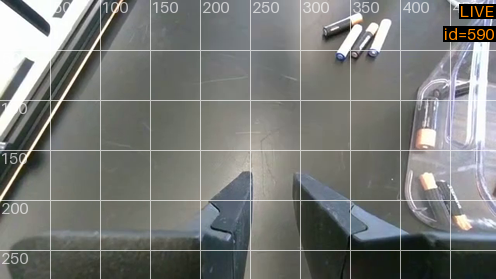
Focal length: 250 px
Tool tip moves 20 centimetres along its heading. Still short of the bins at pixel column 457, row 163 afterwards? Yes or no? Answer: No
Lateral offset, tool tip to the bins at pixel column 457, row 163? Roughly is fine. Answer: 18 centimetres right
